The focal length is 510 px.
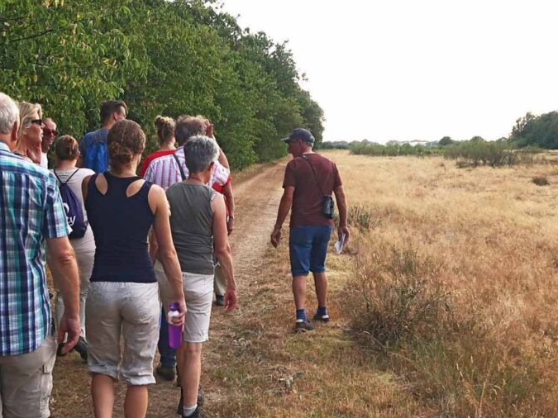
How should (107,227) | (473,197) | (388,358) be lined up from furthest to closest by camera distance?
(473,197) > (388,358) > (107,227)

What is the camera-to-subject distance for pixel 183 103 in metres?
13.2

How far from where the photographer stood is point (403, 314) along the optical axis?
5071 millimetres

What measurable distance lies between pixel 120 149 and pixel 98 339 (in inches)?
43.7

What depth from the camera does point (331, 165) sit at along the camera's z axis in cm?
552

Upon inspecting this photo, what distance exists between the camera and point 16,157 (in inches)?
90.1

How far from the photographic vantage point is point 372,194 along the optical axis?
18.7m

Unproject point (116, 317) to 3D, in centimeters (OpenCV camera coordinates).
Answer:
(-93, 62, 293)

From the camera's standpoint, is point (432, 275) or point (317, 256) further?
point (432, 275)

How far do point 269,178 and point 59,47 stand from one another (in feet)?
65.6

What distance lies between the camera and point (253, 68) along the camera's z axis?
30.1m

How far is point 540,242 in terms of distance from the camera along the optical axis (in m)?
10.4

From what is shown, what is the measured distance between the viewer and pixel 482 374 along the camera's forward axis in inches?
161

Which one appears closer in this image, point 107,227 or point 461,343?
point 107,227

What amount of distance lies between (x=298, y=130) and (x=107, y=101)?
1.96m

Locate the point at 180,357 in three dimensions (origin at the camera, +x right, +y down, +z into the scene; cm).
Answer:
(-70, 106, 363)

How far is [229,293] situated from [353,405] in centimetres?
126

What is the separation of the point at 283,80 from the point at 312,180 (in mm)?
39890

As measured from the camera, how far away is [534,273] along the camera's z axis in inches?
299

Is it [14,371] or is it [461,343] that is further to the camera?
[461,343]

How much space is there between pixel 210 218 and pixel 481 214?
12.2 m

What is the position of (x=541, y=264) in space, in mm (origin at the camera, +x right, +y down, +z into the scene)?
(4217, 898, 8193)

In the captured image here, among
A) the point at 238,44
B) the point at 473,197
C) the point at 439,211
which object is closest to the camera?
the point at 439,211
